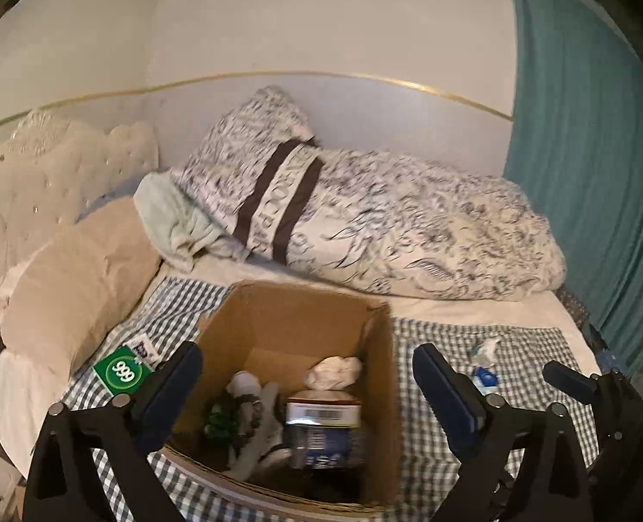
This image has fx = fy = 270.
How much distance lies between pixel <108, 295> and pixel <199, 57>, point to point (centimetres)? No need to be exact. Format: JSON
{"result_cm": 138}
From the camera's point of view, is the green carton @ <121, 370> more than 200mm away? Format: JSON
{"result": true}
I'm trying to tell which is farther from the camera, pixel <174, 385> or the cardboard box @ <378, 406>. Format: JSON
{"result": "cardboard box @ <378, 406>"}
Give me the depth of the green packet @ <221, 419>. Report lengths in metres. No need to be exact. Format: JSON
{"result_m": 0.28}
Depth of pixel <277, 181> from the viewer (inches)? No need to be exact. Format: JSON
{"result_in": 22}
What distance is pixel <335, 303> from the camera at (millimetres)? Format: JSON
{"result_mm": 375}
